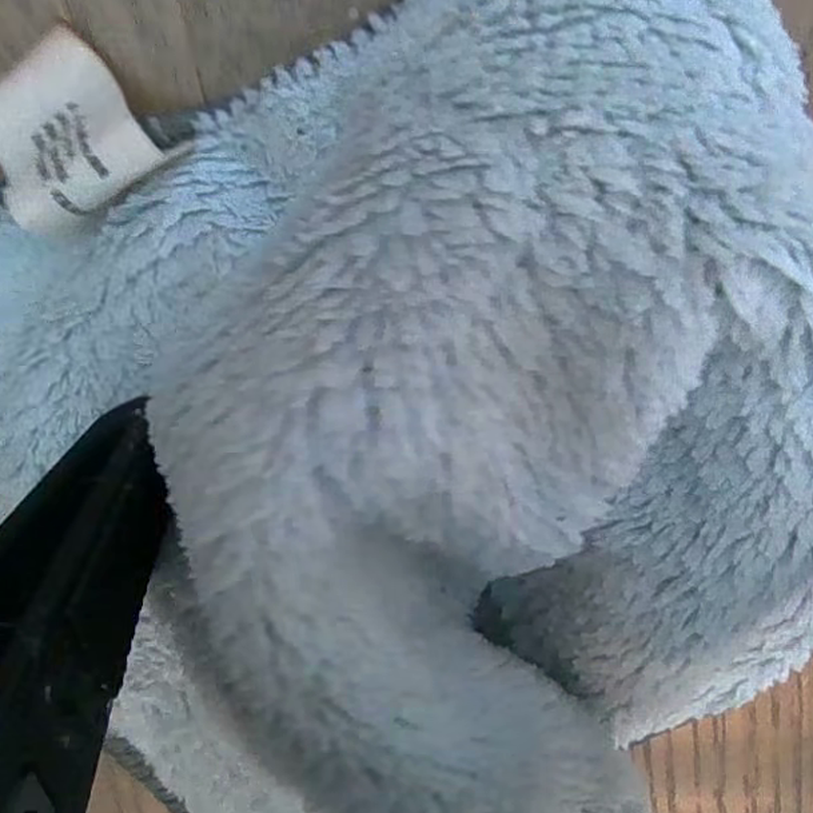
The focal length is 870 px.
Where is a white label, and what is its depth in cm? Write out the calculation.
Position in the image: (63, 130)
Opposite edges: (7, 185), (119, 88)
Size in the image = sqrt((119 - 7)^2 + (185 - 88)^2) = 148 px
True size ≈ 2.0 cm
Distance from the camera = focal length * true size / size in the image = 870 * 2.0 / 148 = 11.8 cm
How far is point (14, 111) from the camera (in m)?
0.111
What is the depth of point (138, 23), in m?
0.108
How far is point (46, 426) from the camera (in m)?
0.124
